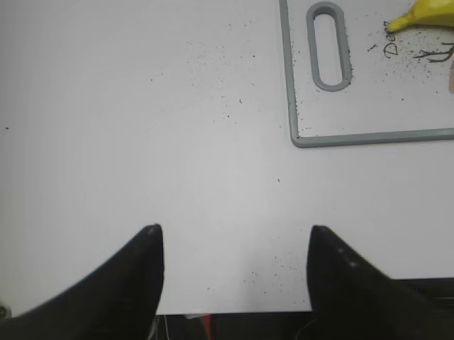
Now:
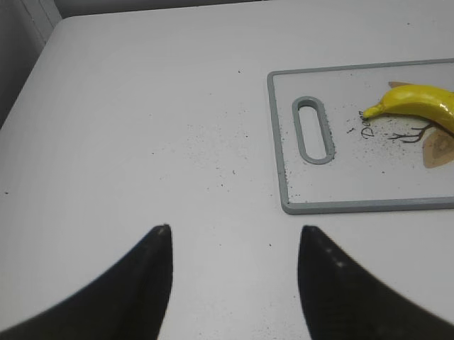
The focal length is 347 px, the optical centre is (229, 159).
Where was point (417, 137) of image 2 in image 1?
[447, 55]
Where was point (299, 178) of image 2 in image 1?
[310, 107]
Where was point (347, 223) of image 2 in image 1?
[359, 157]
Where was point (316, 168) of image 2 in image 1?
[330, 96]
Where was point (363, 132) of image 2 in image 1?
[386, 49]
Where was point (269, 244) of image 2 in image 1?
[278, 179]
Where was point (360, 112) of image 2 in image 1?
[385, 22]
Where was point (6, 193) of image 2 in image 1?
[6, 128]
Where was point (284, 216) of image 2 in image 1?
[294, 149]
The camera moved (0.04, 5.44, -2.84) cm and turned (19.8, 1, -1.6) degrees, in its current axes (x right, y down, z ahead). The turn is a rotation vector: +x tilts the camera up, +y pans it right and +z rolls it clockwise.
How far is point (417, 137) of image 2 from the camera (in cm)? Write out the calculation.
Match in image 1: (447, 55)
Lens distortion: small
With the camera's turn undone = (447, 55) rotated by (-19.8, -1, 1.6) degrees = (432, 184)
Parallax in y = 184 - 137 = 47 px
Pixels from centre = 184 - 159 = 25 px
Depth = (focal length * move down - pixels from centre * move ahead) / parallax = (347 * 5.44 - 25 * (-2.84)) / 47 = (1887.68 - (-71)) / 47 = 1958.68 / 47 = 41.7 cm
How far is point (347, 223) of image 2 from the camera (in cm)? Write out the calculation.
Match in image 1: (359, 157)
Lens distortion: small
With the camera's turn undone = (359, 157) rotated by (-19.8, -1, 1.6) degrees = (358, 285)
Parallax in y = 285 - 223 = 62 px
Pixels from centre = 285 - 159 = 126 px
Depth = (focal length * move down - pixels from centre * move ahead) / parallax = (347 * 5.44 - 126 * (-2.84)) / 62 = (1887.68 - (-357.84)) / 62 = 2245.52 / 62 = 36.2 cm
